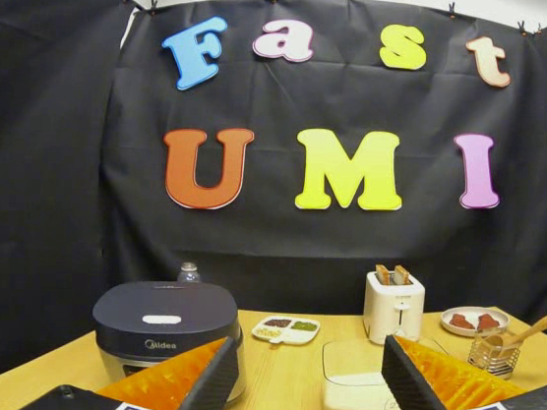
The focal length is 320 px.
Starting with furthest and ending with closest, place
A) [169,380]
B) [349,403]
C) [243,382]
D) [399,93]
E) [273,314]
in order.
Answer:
[399,93], [273,314], [243,382], [349,403], [169,380]

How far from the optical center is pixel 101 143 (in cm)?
106.3

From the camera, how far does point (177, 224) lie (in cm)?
105.5

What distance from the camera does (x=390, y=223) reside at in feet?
3.225

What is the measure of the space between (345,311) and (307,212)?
1.307 ft

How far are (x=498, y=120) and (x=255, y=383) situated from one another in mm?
1241

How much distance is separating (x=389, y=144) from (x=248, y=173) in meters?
0.498

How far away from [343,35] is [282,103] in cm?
41.7

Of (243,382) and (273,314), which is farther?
(273,314)

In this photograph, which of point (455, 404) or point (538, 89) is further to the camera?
point (538, 89)

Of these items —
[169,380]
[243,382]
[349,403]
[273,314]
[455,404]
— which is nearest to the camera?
[455,404]

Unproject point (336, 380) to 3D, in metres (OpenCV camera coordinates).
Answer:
(0.098, 0.352, 0.462)

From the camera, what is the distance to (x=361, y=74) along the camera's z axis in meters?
1.034

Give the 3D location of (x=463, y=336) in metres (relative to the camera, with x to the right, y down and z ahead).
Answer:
(0.463, 0.384, 0.616)

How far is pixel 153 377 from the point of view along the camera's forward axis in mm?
103

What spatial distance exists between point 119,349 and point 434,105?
1204mm

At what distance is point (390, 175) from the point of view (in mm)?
1000

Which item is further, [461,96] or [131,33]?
[131,33]

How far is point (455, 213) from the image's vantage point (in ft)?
3.117

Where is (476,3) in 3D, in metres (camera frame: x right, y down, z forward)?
(0.929, -1.143, 0.974)

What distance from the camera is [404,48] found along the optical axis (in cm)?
101.8

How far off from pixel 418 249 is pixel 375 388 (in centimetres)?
68.6

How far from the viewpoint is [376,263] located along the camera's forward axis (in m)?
0.976
